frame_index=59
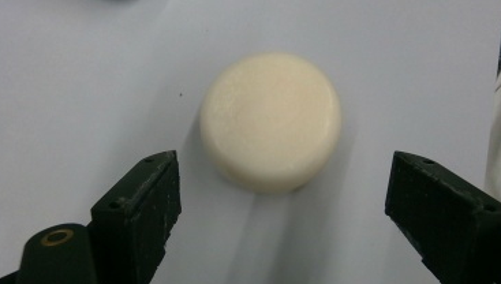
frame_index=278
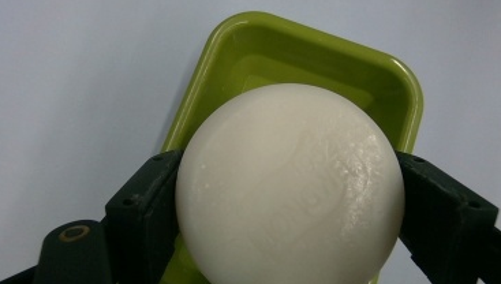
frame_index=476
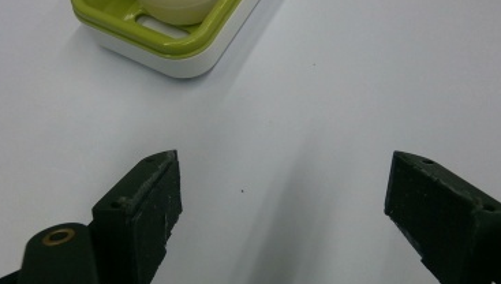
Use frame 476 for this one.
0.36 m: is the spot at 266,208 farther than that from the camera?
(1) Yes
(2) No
(2) No
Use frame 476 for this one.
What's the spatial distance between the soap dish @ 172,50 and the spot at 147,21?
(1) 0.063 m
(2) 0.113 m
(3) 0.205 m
(1) 0.063 m
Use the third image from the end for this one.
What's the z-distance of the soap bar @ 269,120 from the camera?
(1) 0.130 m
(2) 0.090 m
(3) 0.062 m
(1) 0.130 m
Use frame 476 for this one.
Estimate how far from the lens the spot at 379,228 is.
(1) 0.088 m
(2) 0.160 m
(2) 0.160 m
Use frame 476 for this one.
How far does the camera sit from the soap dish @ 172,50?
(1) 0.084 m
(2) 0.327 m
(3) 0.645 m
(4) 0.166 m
(4) 0.166 m
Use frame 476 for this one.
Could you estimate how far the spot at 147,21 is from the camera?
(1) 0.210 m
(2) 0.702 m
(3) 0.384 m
(1) 0.210 m
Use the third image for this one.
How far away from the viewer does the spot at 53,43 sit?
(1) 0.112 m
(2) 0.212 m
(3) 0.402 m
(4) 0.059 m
(2) 0.212 m
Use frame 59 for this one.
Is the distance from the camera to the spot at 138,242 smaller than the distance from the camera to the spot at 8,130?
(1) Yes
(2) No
(1) Yes
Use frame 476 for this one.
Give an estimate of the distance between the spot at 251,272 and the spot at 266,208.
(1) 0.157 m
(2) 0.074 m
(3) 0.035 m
(3) 0.035 m
